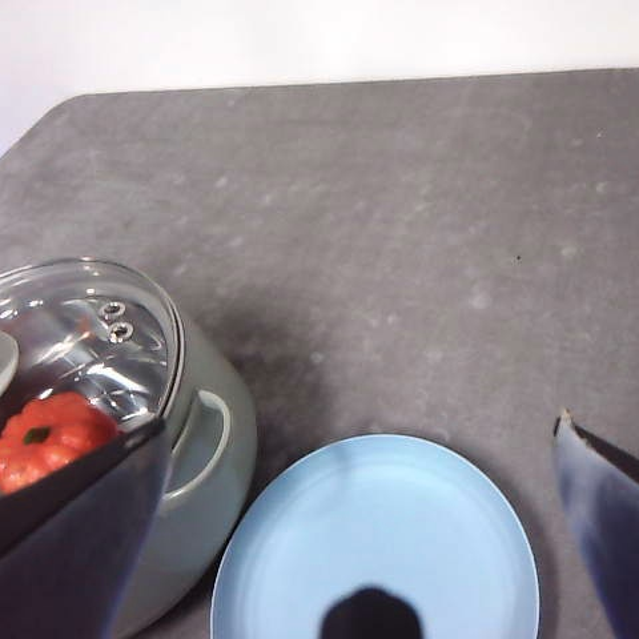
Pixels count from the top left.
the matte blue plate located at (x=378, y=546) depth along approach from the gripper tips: 19.3 cm
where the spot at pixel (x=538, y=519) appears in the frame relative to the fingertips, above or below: below
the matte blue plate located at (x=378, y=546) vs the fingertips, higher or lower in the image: lower
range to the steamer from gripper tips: 24.1 cm
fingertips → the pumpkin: 32.1 cm
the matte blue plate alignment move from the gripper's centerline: right: 1.1 cm and down: 20.6 cm
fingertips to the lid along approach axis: 30.0 cm
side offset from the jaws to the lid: left: 23.0 cm
